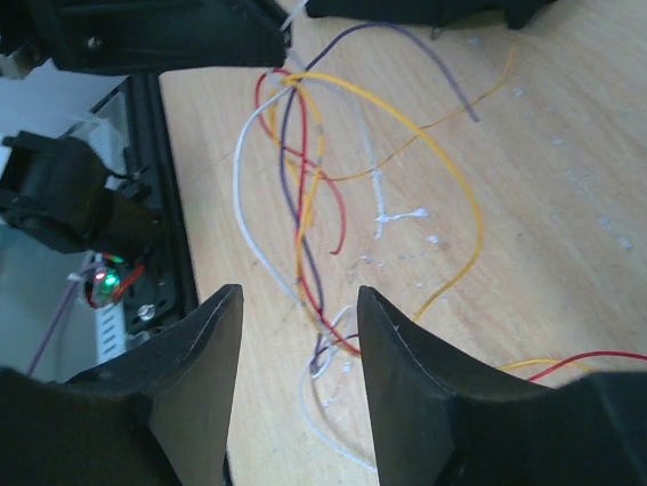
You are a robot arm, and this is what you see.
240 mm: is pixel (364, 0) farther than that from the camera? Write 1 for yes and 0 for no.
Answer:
1
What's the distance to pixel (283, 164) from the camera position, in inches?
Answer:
approx. 16 in
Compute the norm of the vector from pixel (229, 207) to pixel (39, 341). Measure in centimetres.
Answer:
approx. 29 cm
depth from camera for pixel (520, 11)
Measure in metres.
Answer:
approx. 0.32 m
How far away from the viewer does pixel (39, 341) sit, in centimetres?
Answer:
approx. 51 cm
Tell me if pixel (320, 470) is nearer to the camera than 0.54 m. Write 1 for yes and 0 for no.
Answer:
1
